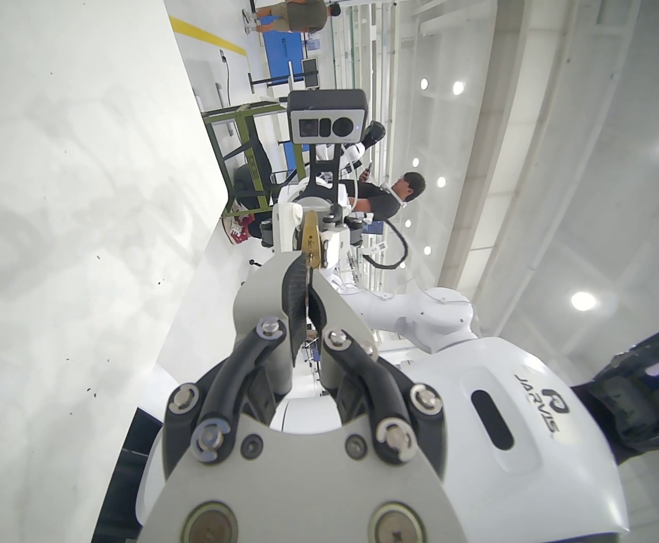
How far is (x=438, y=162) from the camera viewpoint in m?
4.44

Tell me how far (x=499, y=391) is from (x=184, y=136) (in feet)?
2.08

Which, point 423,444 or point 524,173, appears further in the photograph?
point 524,173

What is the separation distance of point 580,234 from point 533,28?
2200 mm

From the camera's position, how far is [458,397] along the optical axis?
1.024ft

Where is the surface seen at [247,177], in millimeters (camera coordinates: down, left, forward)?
(-865, 568, 2175)

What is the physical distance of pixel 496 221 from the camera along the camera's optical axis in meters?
3.66

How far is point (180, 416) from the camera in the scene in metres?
0.07

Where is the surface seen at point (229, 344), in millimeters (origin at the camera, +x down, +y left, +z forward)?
(581, 679, 2030)

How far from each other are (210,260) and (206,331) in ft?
1.77

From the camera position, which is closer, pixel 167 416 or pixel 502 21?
pixel 167 416

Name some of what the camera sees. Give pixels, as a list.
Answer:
- lock [310, 240]

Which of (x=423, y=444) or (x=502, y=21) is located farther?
(x=502, y=21)

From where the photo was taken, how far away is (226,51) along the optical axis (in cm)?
278.0

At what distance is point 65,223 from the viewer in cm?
20.7

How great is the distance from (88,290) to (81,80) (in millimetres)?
219

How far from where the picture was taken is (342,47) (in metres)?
4.71

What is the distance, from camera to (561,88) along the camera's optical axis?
91.52 inches
